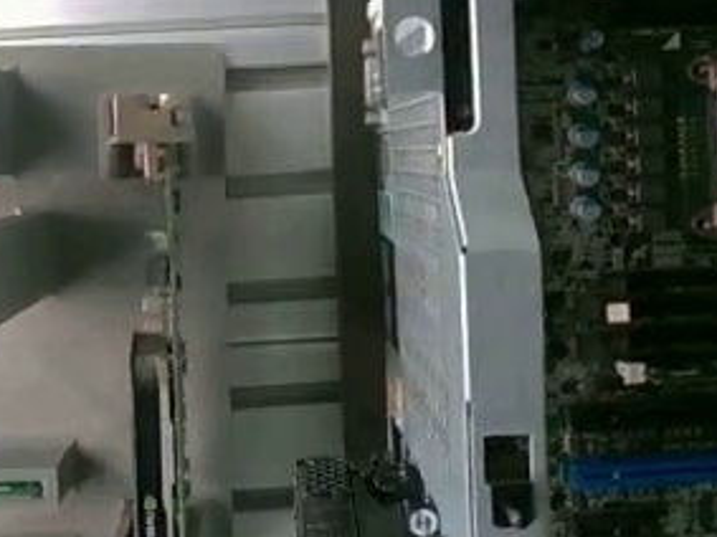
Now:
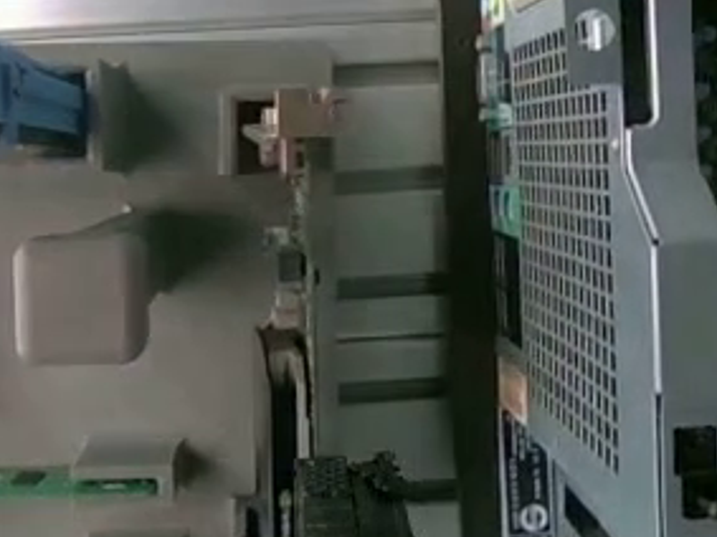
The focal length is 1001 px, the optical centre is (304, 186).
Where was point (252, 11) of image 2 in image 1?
[145, 14]
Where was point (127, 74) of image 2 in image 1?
[19, 78]
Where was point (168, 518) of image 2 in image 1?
[59, 520]
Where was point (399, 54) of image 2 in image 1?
[292, 58]
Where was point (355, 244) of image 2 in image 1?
[249, 248]
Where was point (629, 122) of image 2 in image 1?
[451, 129]
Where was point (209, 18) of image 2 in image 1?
[101, 22]
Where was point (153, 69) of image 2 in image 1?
[44, 73]
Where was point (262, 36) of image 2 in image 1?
[155, 40]
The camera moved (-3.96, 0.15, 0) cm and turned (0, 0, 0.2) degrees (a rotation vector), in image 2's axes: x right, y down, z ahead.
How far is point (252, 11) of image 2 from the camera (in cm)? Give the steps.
Match in image 1: (145, 14)
Lens distortion: small
With the camera's turn undone = (145, 14) rotated by (0, 0, -0.2) degrees = (144, 15)
Parallax in x = 144 - 252 = -108 px
Pixels from centre = 144 - 304 = -160 px
Depth = (focal length * move right - pixels from centre * move ahead) / parallax = (1001 * (-3.96) - (-160) * 0) / (-108) = (-3963.96 - 0) / (-108) = -3963.96 / (-108) = 36.7 cm
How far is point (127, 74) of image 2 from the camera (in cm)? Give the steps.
Match in image 1: (19, 78)
Lens distortion: small
With the camera's turn undone = (19, 78) rotated by (0, 0, -0.2) degrees = (19, 79)
Parallax in x = 19 - 127 = -108 px
Pixels from centre = 19 - 304 = -285 px
Depth = (focal length * move right - pixels from centre * move ahead) / parallax = (1001 * (-3.96) - (-285) * 0) / (-108) = (-3963.96 - 0) / (-108) = -3963.96 / (-108) = 36.7 cm
